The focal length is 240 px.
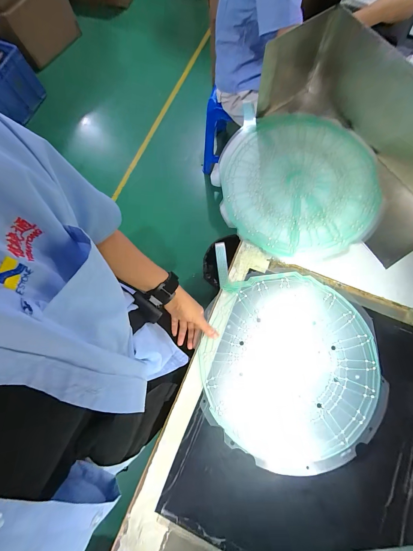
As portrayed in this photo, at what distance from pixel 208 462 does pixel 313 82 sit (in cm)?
89.4

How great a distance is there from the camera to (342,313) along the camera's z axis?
19.21 inches

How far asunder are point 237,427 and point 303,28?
30.79 inches

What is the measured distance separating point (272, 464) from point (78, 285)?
1.521ft

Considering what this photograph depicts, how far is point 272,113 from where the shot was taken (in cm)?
61.8

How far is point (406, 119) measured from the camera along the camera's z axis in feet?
1.611

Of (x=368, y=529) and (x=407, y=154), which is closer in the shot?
(x=368, y=529)

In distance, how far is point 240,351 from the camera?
48.3 centimetres

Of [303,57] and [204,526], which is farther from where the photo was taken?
[303,57]

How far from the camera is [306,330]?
0.486 m

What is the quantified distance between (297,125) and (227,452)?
28.62 inches

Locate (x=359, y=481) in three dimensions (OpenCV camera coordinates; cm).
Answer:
(27.5, 37.1, 42.9)

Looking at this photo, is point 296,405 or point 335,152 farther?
point 335,152

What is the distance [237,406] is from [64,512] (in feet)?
1.065

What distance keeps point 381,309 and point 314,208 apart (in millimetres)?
249

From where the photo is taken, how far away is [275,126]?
57.8cm

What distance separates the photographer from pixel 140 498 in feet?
1.460

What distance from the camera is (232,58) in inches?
36.77

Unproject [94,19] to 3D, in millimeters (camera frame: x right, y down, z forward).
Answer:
(-860, -1959, 1829)

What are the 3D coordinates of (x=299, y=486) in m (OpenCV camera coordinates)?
(0.164, 0.373, 0.421)

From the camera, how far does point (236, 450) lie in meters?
0.442
